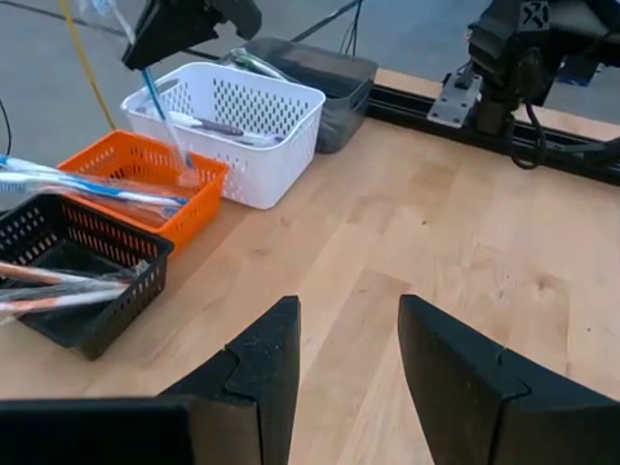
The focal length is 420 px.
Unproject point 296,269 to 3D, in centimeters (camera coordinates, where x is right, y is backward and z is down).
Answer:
(-1.3, -40.6, 3.6)

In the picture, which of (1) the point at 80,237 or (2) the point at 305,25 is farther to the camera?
(2) the point at 305,25

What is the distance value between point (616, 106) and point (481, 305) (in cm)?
277.7

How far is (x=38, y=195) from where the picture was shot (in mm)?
377

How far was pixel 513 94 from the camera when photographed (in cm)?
54.0

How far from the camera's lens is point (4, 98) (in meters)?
2.316

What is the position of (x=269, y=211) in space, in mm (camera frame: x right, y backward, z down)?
(-45, -465, -23)

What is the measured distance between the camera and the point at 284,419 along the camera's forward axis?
8.0 cm

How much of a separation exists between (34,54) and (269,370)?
3474 mm

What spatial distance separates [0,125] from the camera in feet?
6.934

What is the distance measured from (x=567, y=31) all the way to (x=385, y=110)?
0.464 meters

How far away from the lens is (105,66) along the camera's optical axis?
2725mm

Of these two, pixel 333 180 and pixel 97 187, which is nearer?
pixel 97 187

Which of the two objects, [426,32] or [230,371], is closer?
[230,371]

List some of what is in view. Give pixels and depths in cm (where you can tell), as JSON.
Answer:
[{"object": "black frame rail", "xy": [614, 162], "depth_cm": 51.6}, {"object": "orange bin", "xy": [144, 182]}]

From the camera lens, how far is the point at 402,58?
2.818 m

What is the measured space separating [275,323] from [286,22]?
371.6 centimetres

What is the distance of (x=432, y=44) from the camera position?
301.7 cm
